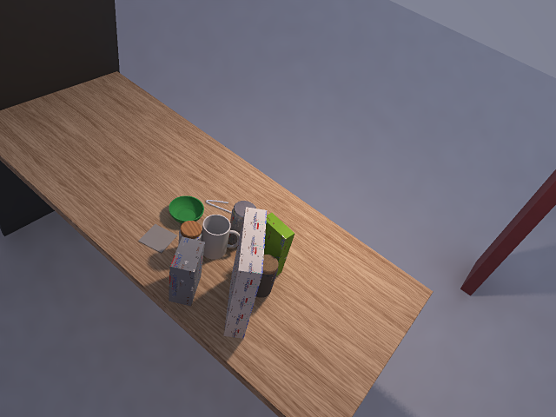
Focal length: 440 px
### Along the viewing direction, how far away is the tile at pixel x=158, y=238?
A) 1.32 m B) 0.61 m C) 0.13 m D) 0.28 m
A

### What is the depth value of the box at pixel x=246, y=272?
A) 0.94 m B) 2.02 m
A

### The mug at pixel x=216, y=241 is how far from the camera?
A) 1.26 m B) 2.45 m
A

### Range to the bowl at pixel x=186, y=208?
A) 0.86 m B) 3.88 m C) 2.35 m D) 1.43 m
D

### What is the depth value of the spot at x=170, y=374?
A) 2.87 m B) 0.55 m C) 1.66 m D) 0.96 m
C

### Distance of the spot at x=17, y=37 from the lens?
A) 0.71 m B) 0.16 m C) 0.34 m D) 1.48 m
D

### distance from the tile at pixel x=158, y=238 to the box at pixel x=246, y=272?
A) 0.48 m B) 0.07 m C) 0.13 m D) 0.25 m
A

